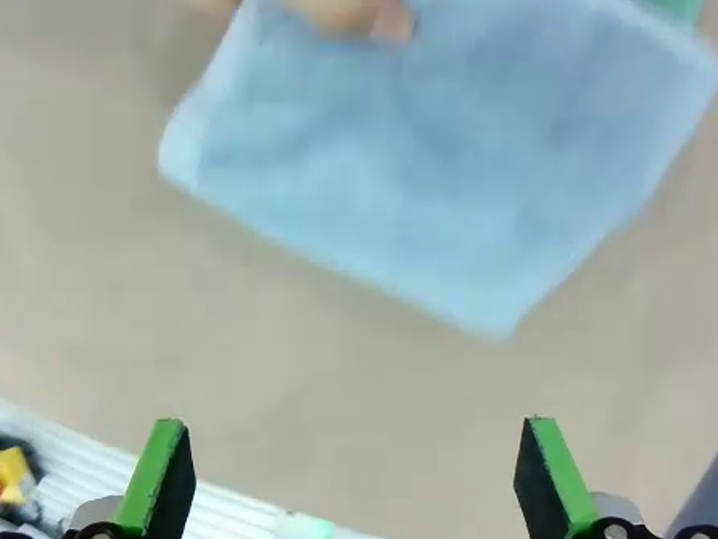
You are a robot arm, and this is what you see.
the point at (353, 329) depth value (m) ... 0.336
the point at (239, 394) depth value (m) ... 0.374
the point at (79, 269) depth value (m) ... 0.363
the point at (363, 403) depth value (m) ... 0.354
